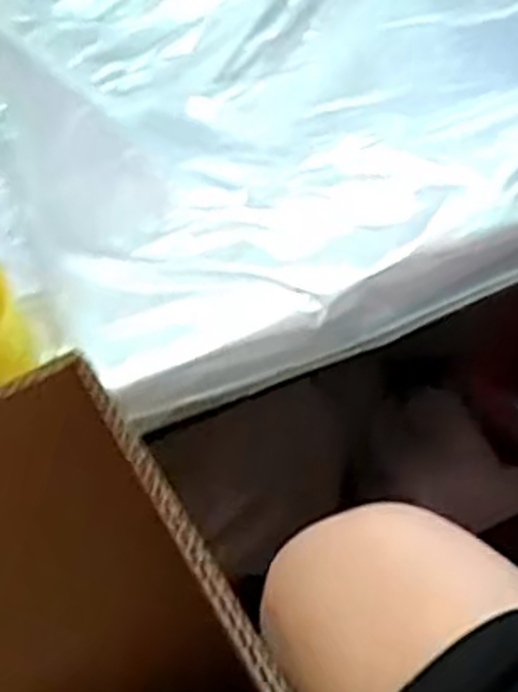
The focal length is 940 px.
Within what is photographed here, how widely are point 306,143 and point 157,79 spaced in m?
0.122

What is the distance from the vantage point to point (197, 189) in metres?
0.573

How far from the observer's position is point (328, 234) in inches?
21.25

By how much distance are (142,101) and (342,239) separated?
0.186 meters

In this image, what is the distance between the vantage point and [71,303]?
1.806 ft

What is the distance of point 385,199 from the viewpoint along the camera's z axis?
0.552m

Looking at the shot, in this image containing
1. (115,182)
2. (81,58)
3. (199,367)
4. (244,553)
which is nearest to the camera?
(199,367)

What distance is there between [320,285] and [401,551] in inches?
6.54

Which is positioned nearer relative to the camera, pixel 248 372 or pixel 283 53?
pixel 248 372

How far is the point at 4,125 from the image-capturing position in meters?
0.652

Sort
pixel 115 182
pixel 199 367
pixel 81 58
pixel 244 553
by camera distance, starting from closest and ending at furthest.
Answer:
pixel 199 367, pixel 115 182, pixel 81 58, pixel 244 553

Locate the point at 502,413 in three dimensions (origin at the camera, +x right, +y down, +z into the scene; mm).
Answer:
(288, 80, 1088)

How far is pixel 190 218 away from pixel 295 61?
0.492 feet

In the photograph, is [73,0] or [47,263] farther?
[73,0]

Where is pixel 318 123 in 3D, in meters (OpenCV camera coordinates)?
(0.039, -0.142, 0.600)

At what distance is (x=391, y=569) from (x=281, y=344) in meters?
0.153

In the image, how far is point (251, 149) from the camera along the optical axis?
594mm

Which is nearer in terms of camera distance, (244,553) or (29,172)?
(29,172)

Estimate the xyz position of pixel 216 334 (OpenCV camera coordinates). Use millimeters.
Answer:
(-23, -6, 529)

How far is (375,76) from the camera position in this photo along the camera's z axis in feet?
2.046

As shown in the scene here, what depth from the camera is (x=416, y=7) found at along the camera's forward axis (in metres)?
0.668

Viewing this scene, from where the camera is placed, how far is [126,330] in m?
0.534

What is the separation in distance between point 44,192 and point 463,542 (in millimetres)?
340
